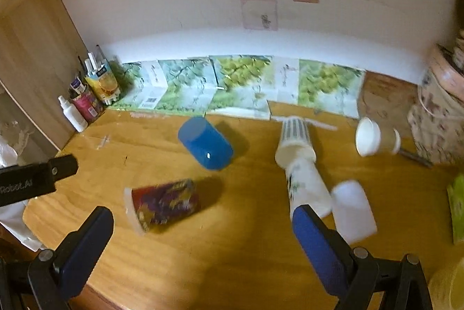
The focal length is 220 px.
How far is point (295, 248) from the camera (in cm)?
28.8
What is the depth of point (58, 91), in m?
0.527
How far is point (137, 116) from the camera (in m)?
0.576
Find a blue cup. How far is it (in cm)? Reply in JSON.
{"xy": [207, 145], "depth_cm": 39.7}
